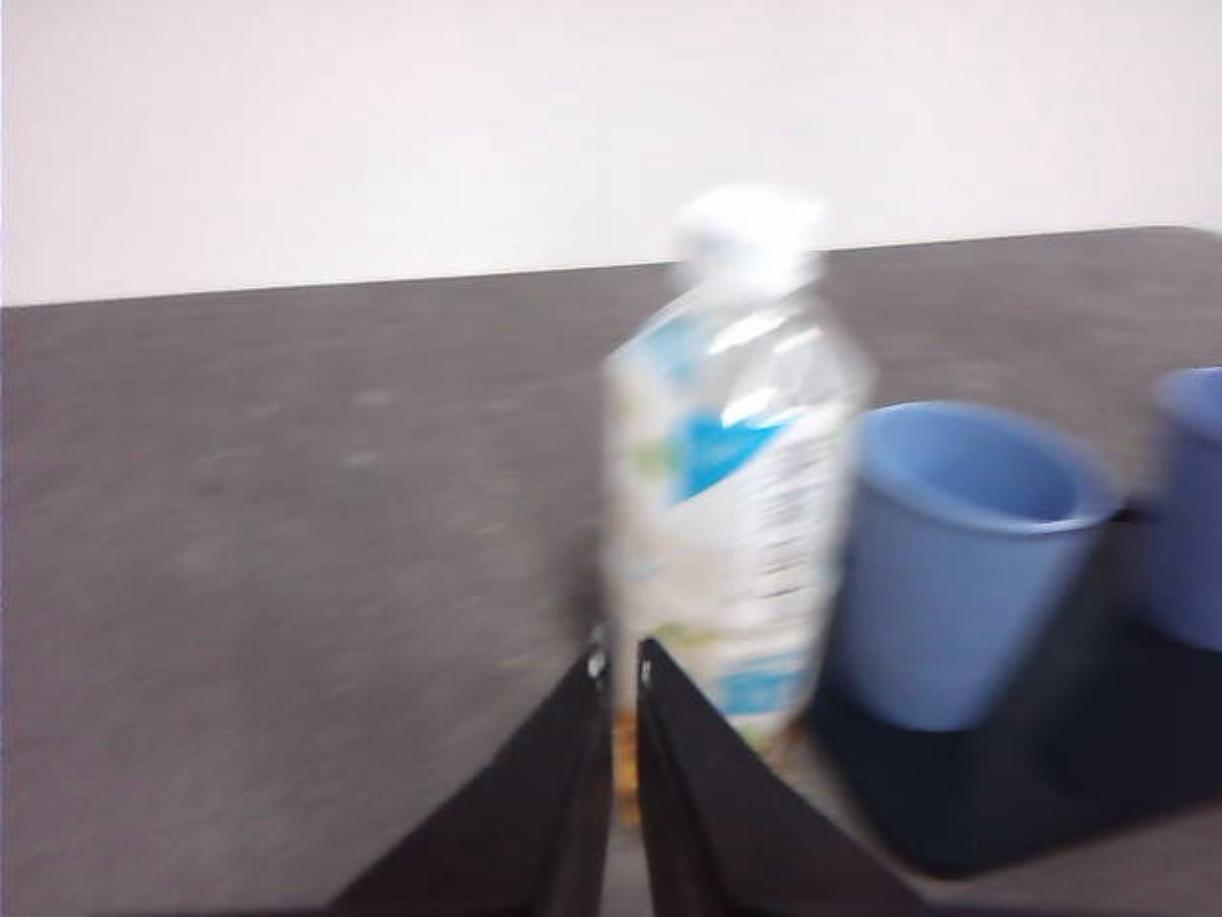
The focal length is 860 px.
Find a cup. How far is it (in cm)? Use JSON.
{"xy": [930, 591], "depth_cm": 30.1}
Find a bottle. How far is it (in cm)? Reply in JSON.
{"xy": [739, 386], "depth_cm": 21.8}
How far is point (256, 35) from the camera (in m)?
0.59
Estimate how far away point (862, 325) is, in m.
0.70
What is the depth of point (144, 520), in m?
0.43
